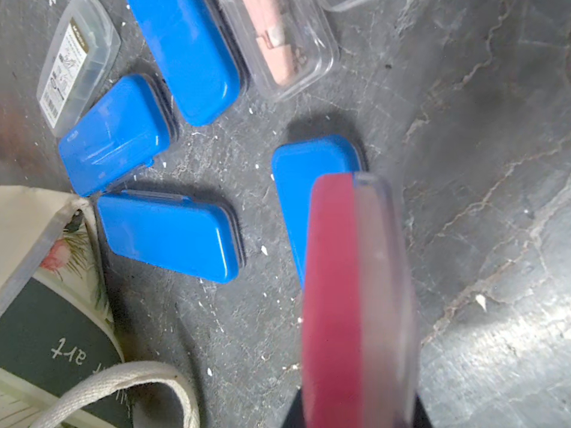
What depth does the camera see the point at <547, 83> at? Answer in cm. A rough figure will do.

12 cm from the camera.

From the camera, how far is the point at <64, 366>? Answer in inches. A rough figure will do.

I'd say 15 in.

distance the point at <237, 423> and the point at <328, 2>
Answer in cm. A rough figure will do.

About 33 cm.

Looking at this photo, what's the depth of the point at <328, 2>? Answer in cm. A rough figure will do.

16 cm from the camera.

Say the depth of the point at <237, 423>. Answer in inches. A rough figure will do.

Its depth is about 15 in.

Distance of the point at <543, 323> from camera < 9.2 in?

yes

